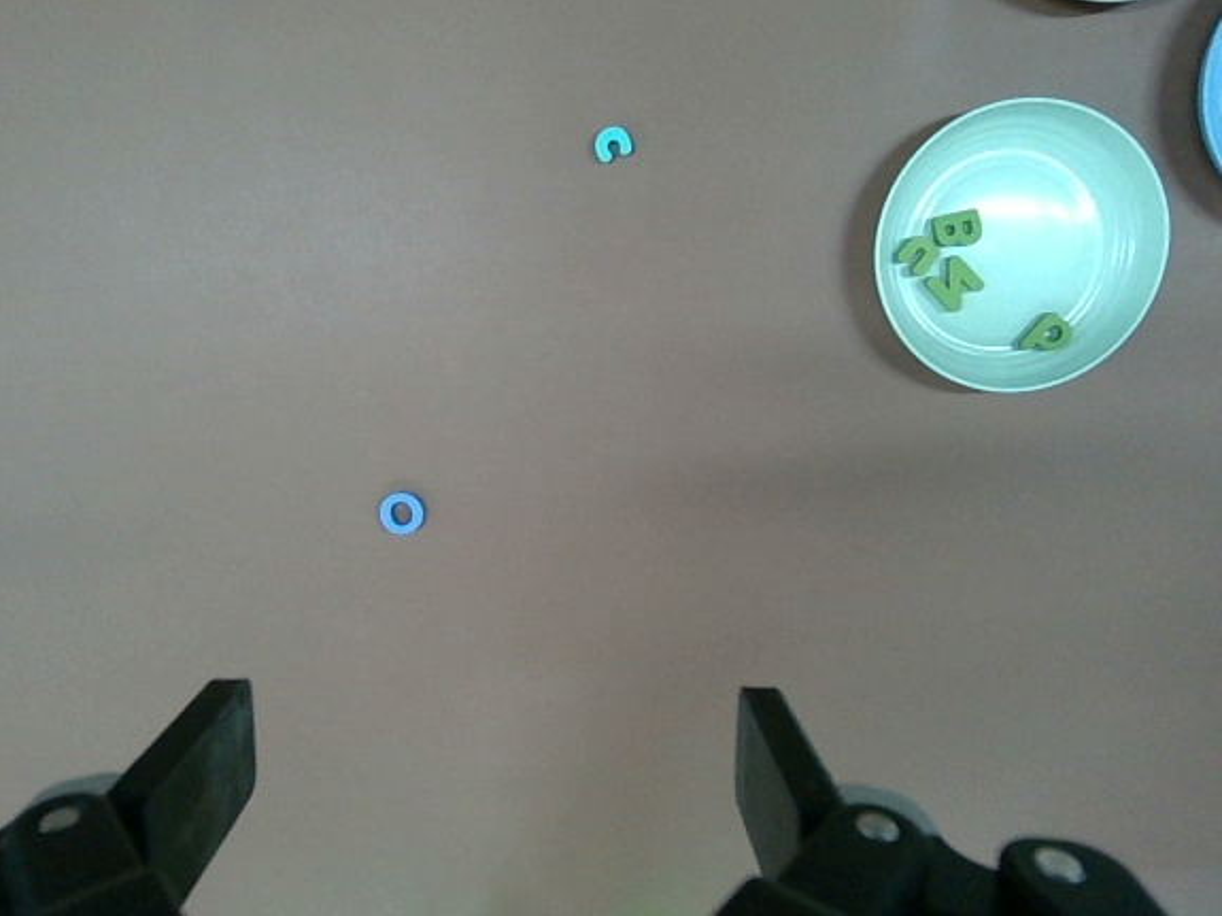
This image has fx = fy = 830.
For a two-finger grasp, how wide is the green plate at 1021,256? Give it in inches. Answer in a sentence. To fit around the green plate at 1021,256, the fingers should spread 7.7 inches.
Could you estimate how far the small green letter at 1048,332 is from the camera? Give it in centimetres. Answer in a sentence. The small green letter at 1048,332 appears at a camera distance of 58.4 centimetres.
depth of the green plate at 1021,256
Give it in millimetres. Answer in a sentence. Along the camera's viewing axis, the green plate at 1021,256 is 579 millimetres out.
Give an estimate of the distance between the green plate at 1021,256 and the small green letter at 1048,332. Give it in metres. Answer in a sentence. The estimated distance from the small green letter at 1048,332 to the green plate at 1021,256 is 0.058 metres.
